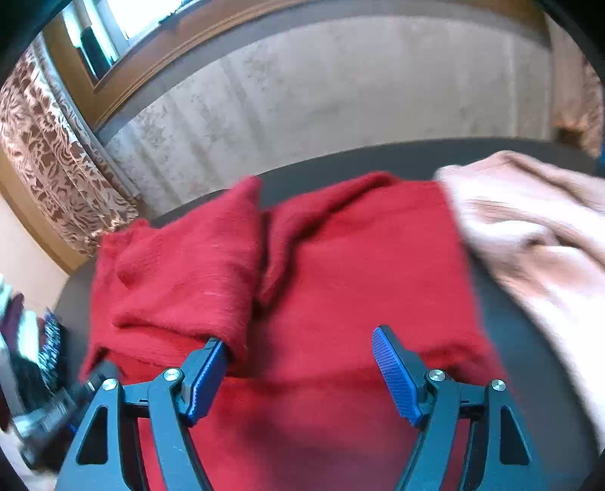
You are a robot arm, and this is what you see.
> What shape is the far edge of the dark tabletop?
Curved
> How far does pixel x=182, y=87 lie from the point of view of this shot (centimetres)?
38.4 centimetres from the camera.
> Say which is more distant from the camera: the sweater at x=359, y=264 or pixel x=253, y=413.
The sweater at x=359, y=264 is the more distant one.
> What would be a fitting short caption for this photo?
Gripper over clothes on a dark table
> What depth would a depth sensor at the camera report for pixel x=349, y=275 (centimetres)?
Roughly 15.6 centimetres.
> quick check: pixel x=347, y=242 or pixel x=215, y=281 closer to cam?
I'd say pixel x=215, y=281.
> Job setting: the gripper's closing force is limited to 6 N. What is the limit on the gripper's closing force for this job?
6 N
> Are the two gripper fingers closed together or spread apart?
The gripper fingers are spread apart.
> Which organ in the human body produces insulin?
The pancreas
